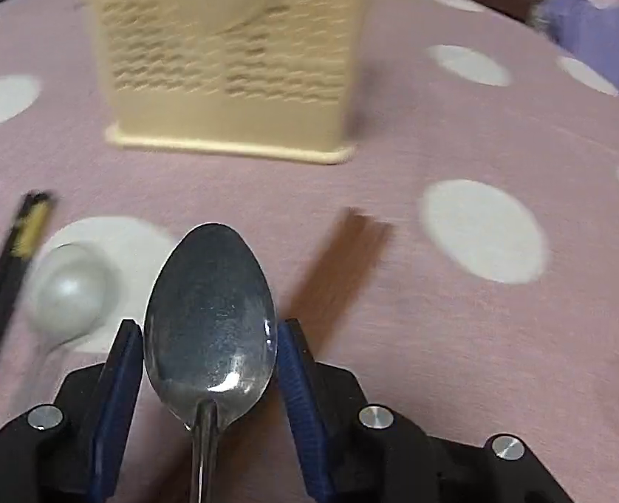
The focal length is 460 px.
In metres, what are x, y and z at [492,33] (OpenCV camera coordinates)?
(0.208, -0.223, 0.420)

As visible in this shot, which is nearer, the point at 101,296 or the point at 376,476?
the point at 376,476

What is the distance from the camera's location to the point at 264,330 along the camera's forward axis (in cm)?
12.1

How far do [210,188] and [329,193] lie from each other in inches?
2.30

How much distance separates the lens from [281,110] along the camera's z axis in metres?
0.21

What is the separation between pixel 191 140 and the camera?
0.745 ft

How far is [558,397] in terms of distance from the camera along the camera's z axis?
163mm

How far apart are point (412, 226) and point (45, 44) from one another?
32.5 centimetres

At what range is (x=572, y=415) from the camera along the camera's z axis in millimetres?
159

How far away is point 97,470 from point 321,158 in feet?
0.63

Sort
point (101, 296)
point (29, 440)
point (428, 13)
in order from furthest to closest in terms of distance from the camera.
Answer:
1. point (428, 13)
2. point (101, 296)
3. point (29, 440)

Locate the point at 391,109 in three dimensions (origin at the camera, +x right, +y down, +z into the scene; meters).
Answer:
(0.055, -0.090, 0.282)

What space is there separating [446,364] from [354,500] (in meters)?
0.11

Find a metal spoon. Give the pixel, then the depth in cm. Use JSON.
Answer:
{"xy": [213, 317], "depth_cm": 11.9}

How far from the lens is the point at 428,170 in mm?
245

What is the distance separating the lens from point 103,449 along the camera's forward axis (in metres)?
0.07

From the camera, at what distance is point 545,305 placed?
0.636 feet

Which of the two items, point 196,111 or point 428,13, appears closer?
point 196,111
